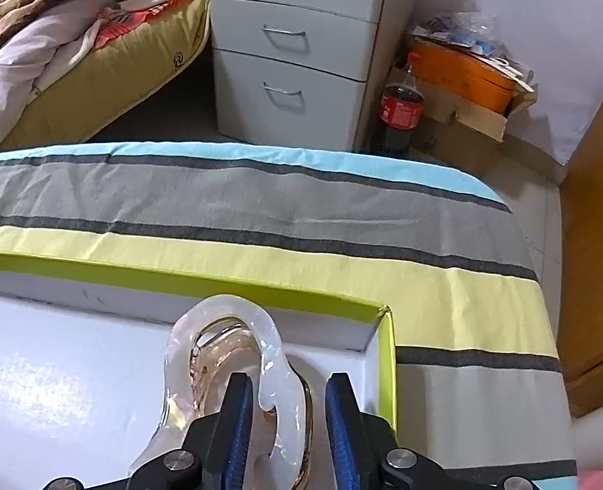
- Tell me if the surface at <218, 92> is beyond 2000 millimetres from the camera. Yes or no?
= No
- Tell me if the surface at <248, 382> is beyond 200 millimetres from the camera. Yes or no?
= No
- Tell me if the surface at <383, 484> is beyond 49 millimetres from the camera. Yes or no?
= Yes
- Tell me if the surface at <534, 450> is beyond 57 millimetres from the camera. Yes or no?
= Yes
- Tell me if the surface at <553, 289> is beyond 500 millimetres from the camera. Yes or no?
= Yes
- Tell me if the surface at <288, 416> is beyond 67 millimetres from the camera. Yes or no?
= Yes
